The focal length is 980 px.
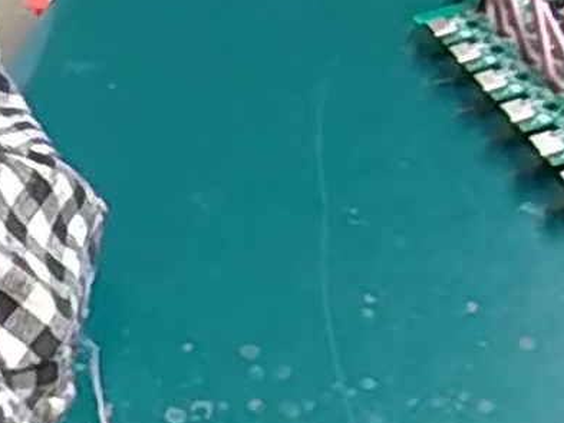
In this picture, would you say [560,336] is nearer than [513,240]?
Yes

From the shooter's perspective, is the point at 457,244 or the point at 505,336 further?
the point at 457,244

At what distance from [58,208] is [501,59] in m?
0.150

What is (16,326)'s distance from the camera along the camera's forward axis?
0.189 metres

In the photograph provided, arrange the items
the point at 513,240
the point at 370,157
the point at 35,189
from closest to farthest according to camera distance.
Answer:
the point at 35,189 < the point at 513,240 < the point at 370,157

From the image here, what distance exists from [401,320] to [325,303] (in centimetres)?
2.0

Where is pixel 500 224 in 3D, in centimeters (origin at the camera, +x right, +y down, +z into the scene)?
(5.8, 0.3, 26.1)

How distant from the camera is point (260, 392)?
0.227m

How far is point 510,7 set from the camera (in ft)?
1.019

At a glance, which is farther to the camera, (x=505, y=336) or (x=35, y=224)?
(x=505, y=336)

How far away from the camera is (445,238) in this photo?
10.20 inches

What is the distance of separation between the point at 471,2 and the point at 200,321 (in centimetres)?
15.0

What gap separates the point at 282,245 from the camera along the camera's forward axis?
0.261 m

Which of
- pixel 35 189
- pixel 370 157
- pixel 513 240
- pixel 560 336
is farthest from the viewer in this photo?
pixel 370 157

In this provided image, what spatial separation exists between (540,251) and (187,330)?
3.66 inches

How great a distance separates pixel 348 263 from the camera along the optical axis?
0.833ft

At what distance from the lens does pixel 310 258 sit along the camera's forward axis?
0.256 m

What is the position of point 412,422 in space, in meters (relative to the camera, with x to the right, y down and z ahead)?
(0.029, 0.047, 0.218)

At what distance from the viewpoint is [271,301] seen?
0.248 m

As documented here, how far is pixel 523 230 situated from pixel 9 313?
0.136 metres

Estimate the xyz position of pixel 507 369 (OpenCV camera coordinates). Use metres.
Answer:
(0.053, 0.037, 0.227)

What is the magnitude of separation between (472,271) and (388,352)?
34 mm

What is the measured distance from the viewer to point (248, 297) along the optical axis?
250mm
